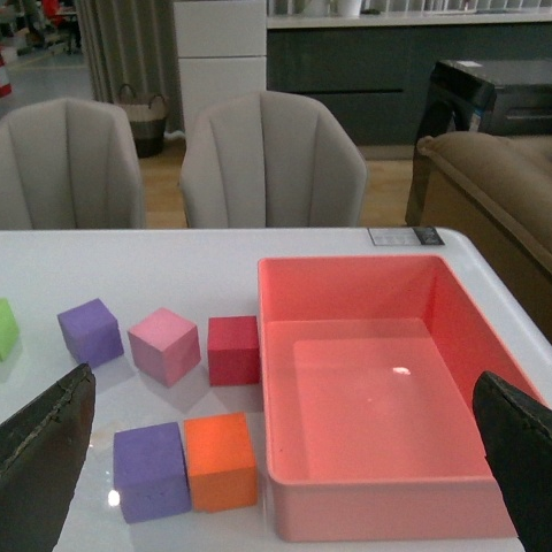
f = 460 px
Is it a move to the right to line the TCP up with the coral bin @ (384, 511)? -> yes
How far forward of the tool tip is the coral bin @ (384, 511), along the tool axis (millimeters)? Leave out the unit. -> 149
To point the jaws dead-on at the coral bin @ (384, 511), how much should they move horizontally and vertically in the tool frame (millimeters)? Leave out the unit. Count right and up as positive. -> (103, -274)
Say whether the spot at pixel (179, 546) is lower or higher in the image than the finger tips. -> lower
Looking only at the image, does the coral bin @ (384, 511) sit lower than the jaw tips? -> yes
